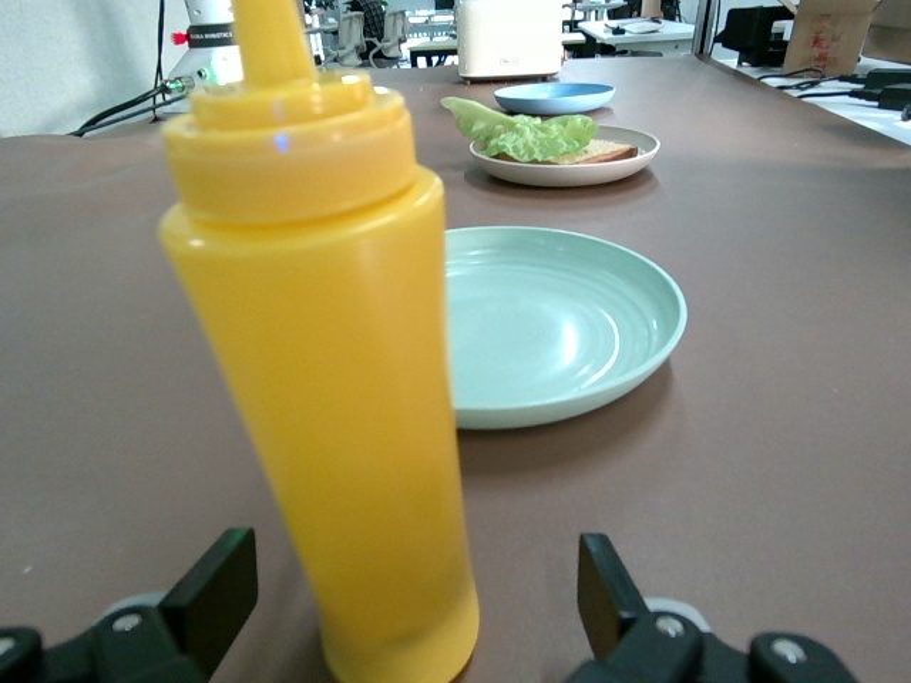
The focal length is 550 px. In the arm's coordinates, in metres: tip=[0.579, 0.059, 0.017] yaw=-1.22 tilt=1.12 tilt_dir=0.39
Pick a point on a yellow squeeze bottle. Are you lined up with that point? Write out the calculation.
Yellow squeeze bottle: at (302, 235)
Spot straight below the gripper: (430, 591)
Error right in the image ≈ -0.003 m
Error up in the image ≈ -0.036 m (measured in the arm's xy plane; from this camera angle, the point appears above the landing spot)
Image right, in the arm's axes = (cos(yaw), sin(yaw)) = (cos(-1.22), sin(-1.22)) = (0.344, -0.939)
Image up, in the arm's axes = (-sin(yaw), cos(yaw)) = (0.939, 0.344)
Move = error right × image right + error up × image up = -0.003 × (0.344, -0.939) + (-0.036) × (0.939, 0.344) = (-0.035, -0.010) m
Goal = tip + move = (0.579, 0.059) + (-0.035, -0.010) = (0.544, 0.049) m
Length of the move = √((-0.035)² + (-0.010)²) = 0.036 m
Lined up (within 0.02 m)? 0.036 ≥ 0.02, so no
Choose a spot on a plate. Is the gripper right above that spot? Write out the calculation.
Plate: at (564, 319)
Spot straight below the gripper: (430, 591)
Error right in the image ≈ 0.069 m
Error up in the image ≈ 0.160 m
Image right, in the arm's axes = (cos(yaw), sin(yaw)) = (cos(-1.22), sin(-1.22)) = (0.344, -0.939)
Image up, in the arm's axes = (-sin(yaw), cos(yaw)) = (0.939, 0.344)
Move = error right × image right + error up × image up = 0.069 × (0.344, -0.939) + 0.160 × (0.939, 0.344) = (0.174, -0.010) m
Goal = tip + move = (0.579, 0.059) + (0.174, -0.010) = (0.753, 0.049) m
Length of the move = √(0.174² + (-0.010)²) = 0.174 m
Lined up (within 0.02 m)? 0.174 ≥ 0.02, so no
